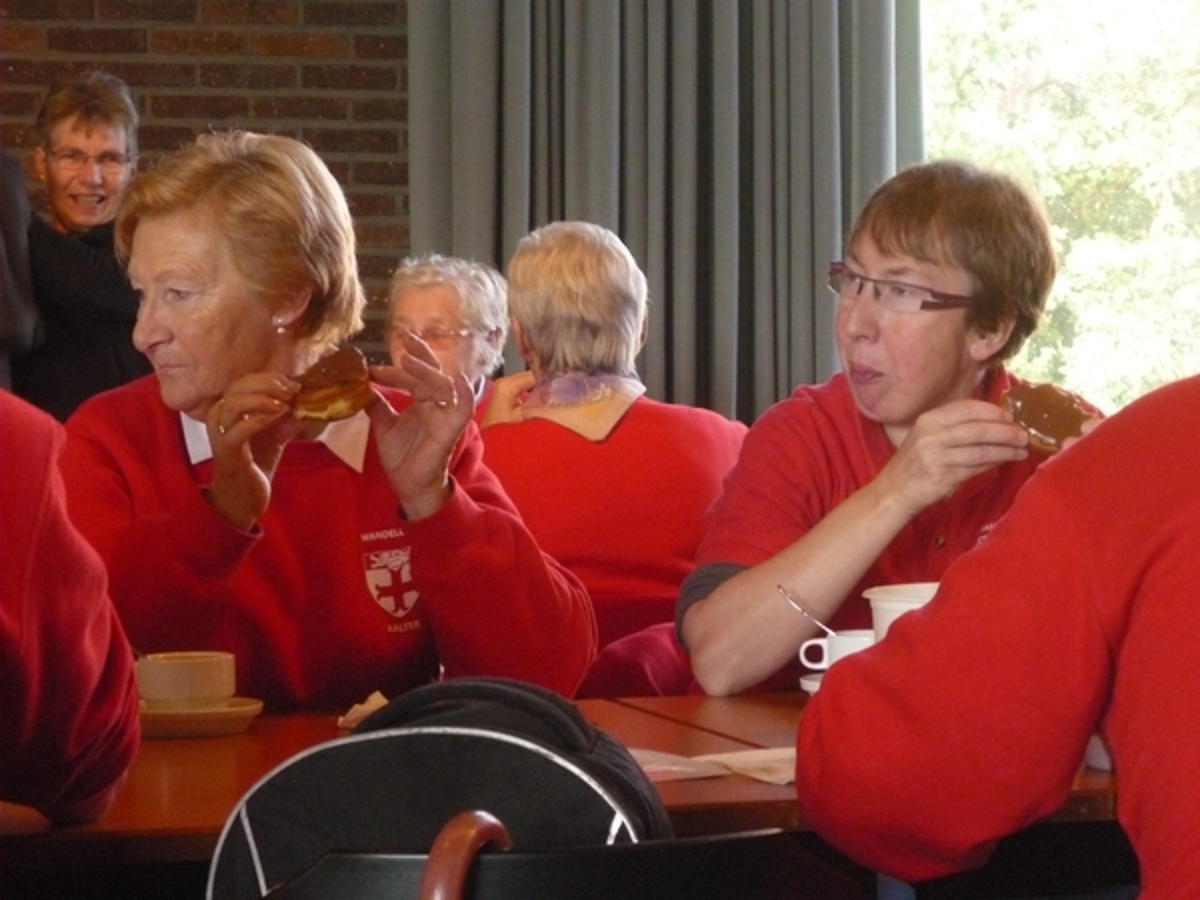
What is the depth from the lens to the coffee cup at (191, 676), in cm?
285.0
